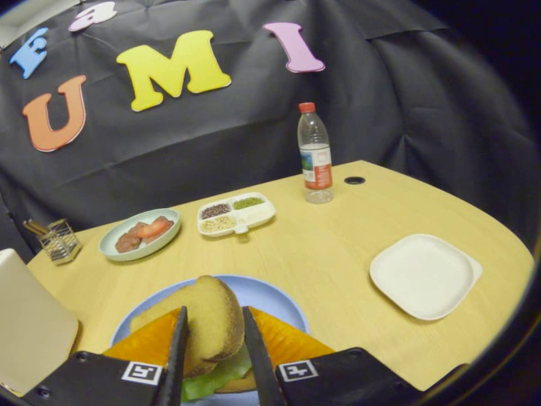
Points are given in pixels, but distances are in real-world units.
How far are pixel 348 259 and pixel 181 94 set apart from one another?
0.720m

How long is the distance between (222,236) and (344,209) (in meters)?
0.247

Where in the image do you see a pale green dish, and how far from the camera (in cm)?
(112, 243), 39.7 cm

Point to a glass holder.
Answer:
(58, 240)

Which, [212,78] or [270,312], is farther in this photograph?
[212,78]

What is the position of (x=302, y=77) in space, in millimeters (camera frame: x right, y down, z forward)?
(153, -538, 695)

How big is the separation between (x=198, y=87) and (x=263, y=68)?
9.83 inches

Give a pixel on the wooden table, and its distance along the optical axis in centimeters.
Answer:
(323, 255), 29.8 centimeters

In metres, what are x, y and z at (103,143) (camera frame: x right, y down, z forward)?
(-0.551, -0.247, 0.562)

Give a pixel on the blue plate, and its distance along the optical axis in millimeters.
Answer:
(279, 306), 201 millimeters

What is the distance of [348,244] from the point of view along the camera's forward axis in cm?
31.0

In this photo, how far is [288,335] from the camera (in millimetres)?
95

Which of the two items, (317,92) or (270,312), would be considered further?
(317,92)

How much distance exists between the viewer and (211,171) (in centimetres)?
72.5

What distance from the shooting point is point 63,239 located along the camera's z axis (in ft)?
1.136

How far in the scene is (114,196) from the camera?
0.626m

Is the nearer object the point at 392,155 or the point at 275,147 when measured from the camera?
the point at 275,147

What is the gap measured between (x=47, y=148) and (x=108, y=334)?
811 millimetres

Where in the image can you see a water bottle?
(316, 156)

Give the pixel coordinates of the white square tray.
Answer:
[424,275]

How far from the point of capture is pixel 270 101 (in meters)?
0.703

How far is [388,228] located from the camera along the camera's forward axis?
0.327 m

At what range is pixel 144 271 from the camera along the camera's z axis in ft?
1.009
